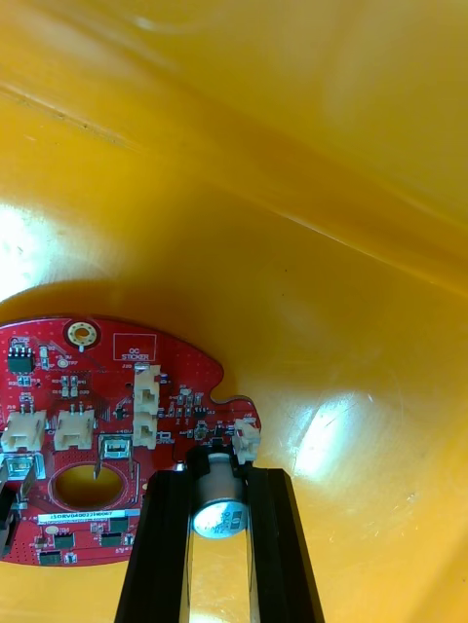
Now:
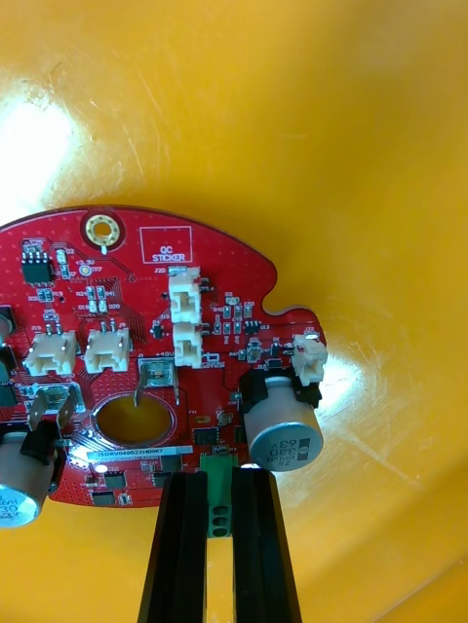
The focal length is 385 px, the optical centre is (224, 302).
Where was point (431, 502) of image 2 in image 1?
out of view
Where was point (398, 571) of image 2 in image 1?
out of view
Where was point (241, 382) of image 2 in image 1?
moved
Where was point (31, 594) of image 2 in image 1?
out of view
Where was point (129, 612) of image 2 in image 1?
out of view
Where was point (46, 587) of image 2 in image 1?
out of view
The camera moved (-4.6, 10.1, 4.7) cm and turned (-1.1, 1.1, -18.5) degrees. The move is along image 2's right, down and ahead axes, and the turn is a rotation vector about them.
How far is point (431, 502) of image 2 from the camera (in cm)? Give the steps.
Same point in image 1: out of view, so can't triangulate
Depth by eye ~ 12.6 cm
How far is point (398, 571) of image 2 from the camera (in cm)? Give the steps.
Same point in image 1: out of view, so can't triangulate
Depth by eye ~ 13.8 cm
